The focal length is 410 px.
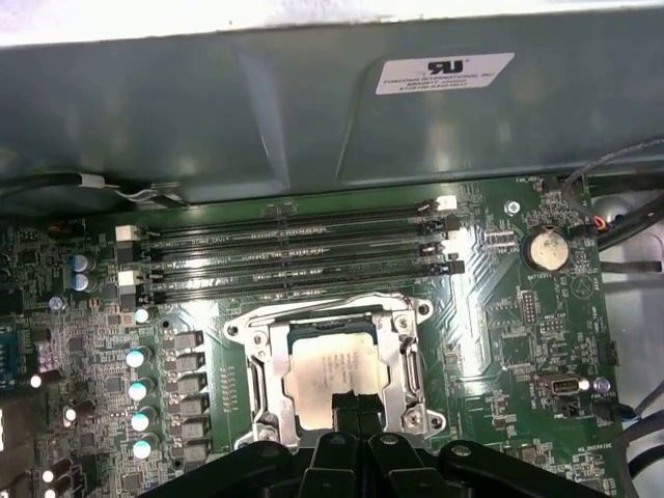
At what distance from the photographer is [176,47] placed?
0.08m

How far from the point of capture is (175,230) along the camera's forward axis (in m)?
0.20

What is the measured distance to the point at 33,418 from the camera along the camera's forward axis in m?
0.19

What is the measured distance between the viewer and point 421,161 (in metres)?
0.18

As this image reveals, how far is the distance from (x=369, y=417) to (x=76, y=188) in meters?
0.14

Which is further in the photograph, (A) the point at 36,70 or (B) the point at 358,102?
(B) the point at 358,102

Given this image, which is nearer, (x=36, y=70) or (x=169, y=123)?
(x=36, y=70)

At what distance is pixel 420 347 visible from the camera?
206 mm

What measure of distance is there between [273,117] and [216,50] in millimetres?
35

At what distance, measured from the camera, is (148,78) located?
0.311ft

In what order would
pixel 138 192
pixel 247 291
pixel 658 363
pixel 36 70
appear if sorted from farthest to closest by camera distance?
pixel 658 363 → pixel 247 291 → pixel 138 192 → pixel 36 70

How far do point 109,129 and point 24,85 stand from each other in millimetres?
27

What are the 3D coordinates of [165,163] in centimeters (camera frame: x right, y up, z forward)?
(-6.3, 3.4, 15.5)

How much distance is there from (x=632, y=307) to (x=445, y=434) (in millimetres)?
129

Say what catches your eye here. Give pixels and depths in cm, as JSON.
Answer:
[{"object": "cpu", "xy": [334, 377], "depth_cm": 19.5}]

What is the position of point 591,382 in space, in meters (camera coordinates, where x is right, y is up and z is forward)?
(0.135, -0.066, 0.210)

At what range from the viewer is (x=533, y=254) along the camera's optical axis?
207 millimetres

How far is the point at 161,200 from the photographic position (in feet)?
0.65
